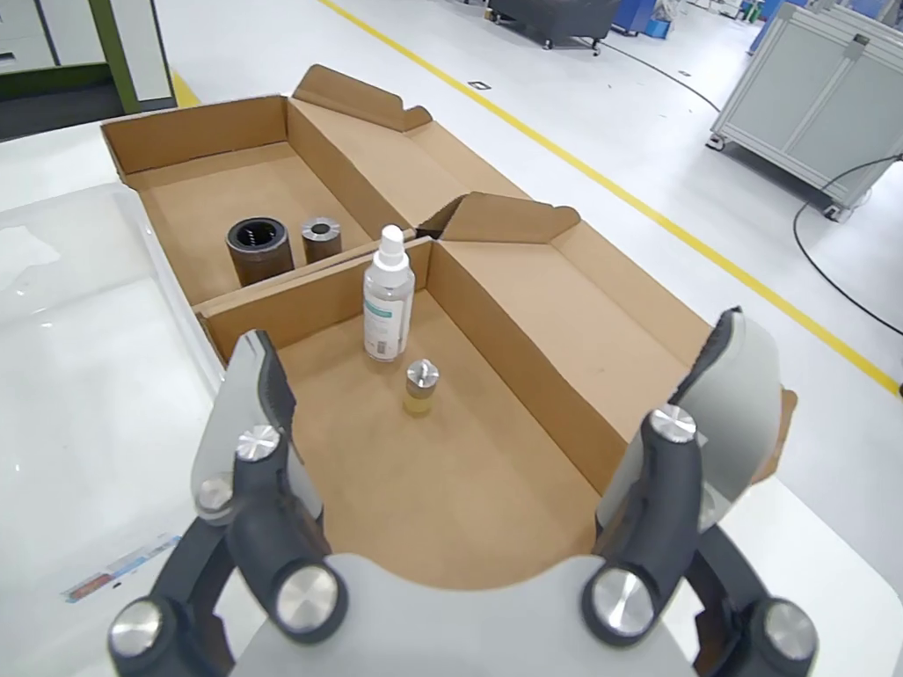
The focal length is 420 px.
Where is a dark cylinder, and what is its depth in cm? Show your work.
Location: (259, 250)
Edge pixels: (231, 257), (288, 238)
Size in the image = √((288 − 231)² + (257 − 238)²) = 60 px
Actual size ≈ 5.0 cm
Depth = focal length × actual size / size in the image = 420 × 5.0 / 60 = 35.0 cm
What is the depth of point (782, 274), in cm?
185.6
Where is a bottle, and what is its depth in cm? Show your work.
Location: (389, 302)
Edge pixels: (363, 293), (413, 293)
Size in the image = 413 − 363 = 50 px
Actual size ≈ 4.0 cm
Depth = focal length × actual size / size in the image = 420 × 4.0 / 50 = 33.6 cm
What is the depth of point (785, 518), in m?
0.385
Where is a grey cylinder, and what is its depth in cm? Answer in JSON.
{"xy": [322, 240], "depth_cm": 41.4}
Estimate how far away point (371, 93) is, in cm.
63.6
